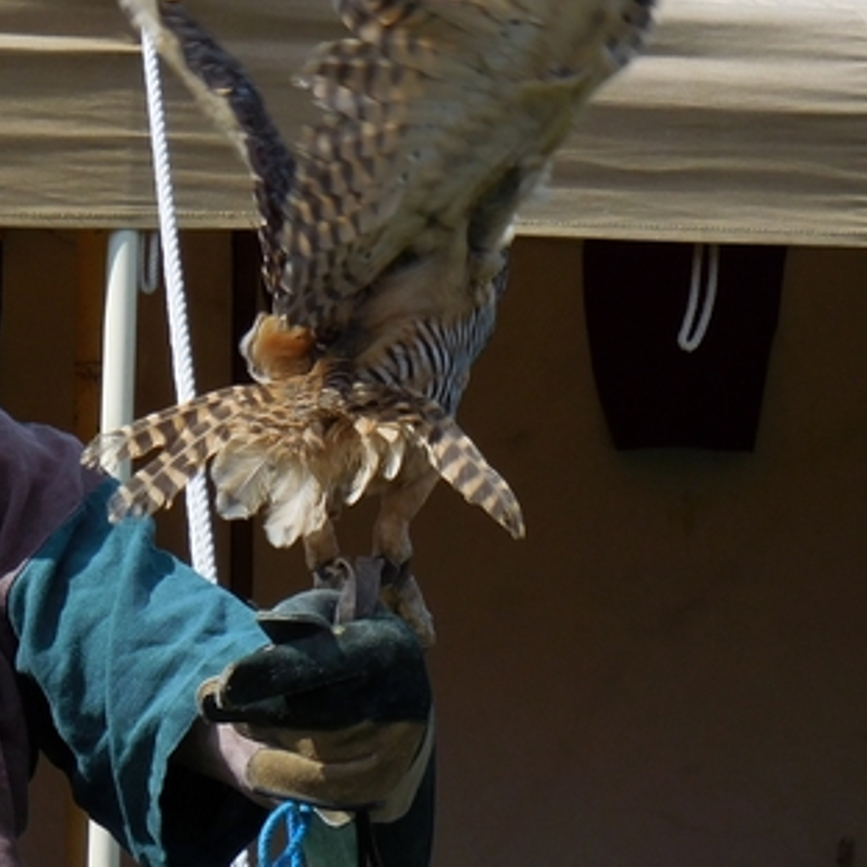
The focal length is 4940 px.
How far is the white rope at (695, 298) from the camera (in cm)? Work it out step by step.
Edges: (709, 244), (690, 353)
True span ≈ 14.1 cm
Span in the image = √((709 − 690)² + (353 − 244)²) = 111 px
Distance from the camera = focal length × true span / span in the image = 4940 × 14.1 / 111 = 627.5 cm
